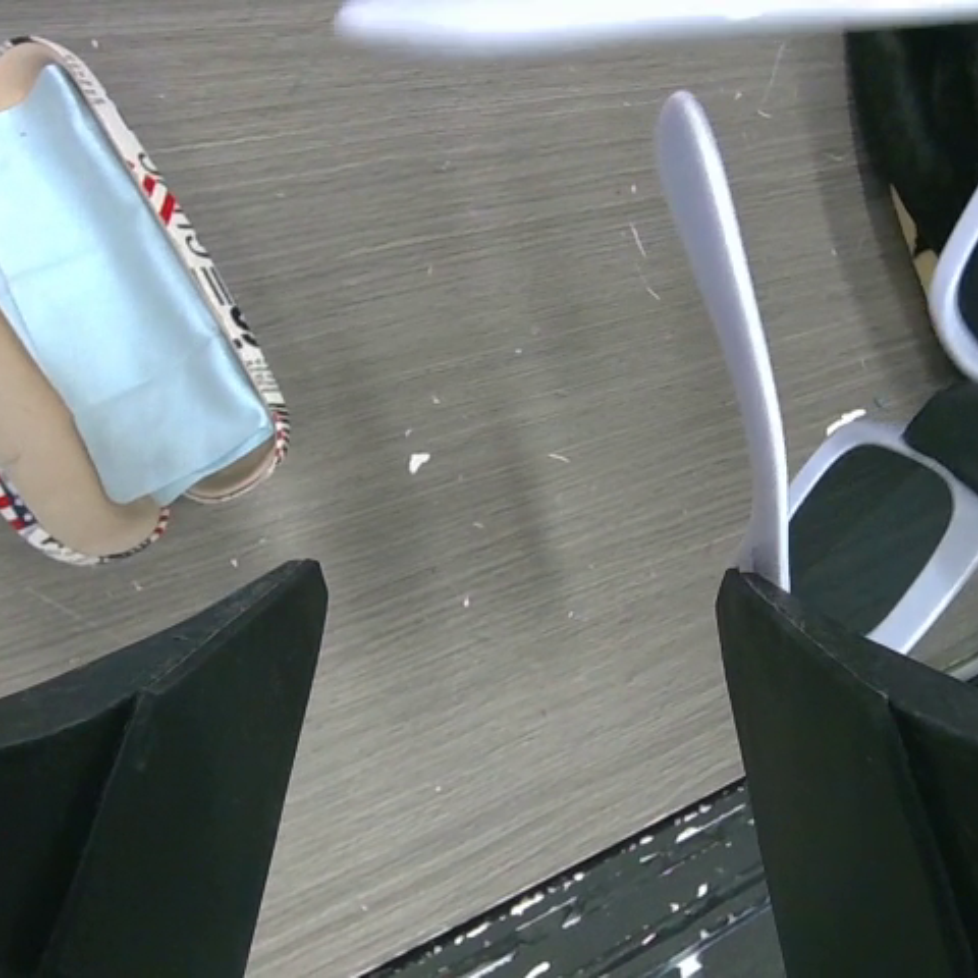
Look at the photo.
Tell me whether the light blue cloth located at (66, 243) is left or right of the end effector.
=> left
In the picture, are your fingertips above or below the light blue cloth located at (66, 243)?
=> below
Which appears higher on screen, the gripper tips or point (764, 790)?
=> the gripper tips
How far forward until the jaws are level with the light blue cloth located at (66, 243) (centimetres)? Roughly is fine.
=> 16 centimeters
